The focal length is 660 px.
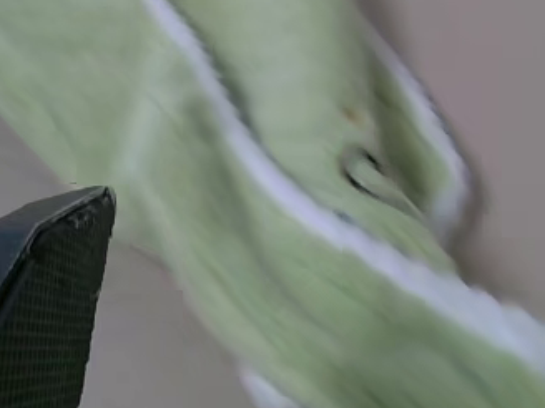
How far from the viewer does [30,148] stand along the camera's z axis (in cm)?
23.1

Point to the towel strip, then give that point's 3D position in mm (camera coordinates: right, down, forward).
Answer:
[256, 173], at (-4, -8, 174)

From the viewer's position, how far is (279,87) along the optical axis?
0.20 m

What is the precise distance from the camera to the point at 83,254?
0.09 meters

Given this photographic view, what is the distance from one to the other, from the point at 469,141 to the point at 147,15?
0.12m

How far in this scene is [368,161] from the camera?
0.590ft

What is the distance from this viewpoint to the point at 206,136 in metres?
0.18

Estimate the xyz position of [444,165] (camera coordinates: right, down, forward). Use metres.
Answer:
(0.055, -0.013, 0.208)

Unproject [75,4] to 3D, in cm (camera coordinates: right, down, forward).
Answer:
(-7.9, -8.1, 25.9)

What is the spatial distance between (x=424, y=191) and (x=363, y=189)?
3.8 cm

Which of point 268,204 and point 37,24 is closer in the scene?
point 268,204

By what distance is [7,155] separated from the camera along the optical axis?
0.757ft

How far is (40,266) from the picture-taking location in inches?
2.92

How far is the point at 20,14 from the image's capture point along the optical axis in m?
0.26

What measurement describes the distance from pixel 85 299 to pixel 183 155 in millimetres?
90

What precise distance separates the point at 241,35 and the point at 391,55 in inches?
2.15

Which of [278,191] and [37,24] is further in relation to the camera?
[37,24]
